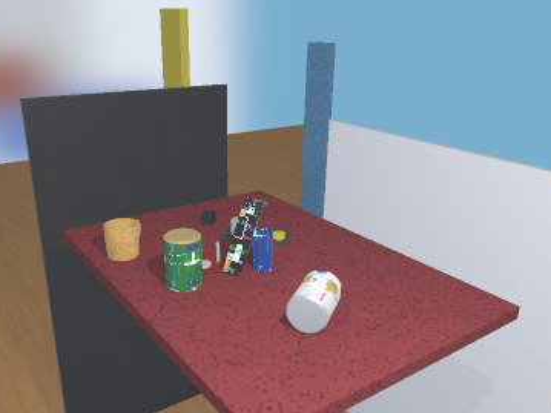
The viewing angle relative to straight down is 70 deg.
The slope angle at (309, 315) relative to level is 90 deg.
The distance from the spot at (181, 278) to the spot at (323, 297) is 0.287 m.
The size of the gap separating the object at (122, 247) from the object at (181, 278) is 0.135 m.
